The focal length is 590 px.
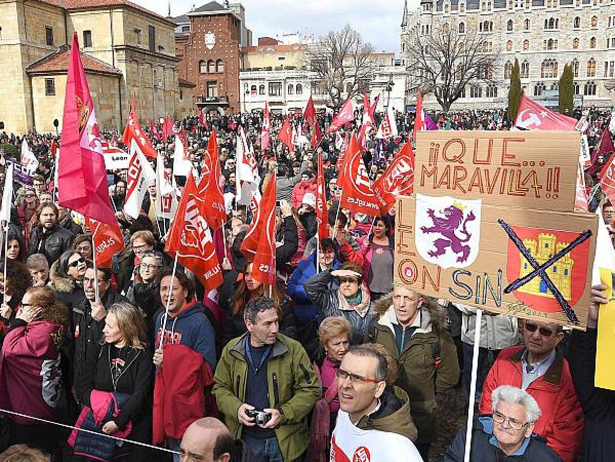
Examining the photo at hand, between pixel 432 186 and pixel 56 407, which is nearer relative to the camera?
pixel 432 186

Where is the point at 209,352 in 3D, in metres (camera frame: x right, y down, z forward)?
(-0.70, 0.86, 4.17)

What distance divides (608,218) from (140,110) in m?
45.0

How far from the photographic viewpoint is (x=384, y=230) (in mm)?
6714

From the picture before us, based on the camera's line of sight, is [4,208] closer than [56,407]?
No

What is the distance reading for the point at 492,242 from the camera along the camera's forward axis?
2943 mm

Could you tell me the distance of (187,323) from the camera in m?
4.23

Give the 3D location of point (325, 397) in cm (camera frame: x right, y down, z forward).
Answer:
(12, 115, 411)

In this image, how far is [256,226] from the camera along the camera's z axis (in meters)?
5.45

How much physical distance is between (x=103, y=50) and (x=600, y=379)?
167ft

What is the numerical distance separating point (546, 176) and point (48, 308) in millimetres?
3482

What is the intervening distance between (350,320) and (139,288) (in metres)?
1.89

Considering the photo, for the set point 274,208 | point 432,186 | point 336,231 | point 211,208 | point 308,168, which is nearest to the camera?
point 432,186

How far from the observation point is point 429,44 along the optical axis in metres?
73.4

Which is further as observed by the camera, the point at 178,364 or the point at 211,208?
the point at 211,208

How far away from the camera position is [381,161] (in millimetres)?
17808

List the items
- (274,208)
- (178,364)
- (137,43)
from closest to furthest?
(178,364)
(274,208)
(137,43)

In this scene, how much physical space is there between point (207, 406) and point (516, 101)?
4723 cm

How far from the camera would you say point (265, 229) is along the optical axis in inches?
203

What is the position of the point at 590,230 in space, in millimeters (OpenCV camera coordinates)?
(1243, -1, 2684)

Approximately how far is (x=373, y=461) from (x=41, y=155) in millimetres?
21427

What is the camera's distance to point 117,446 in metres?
3.89

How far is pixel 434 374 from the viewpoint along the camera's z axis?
402cm
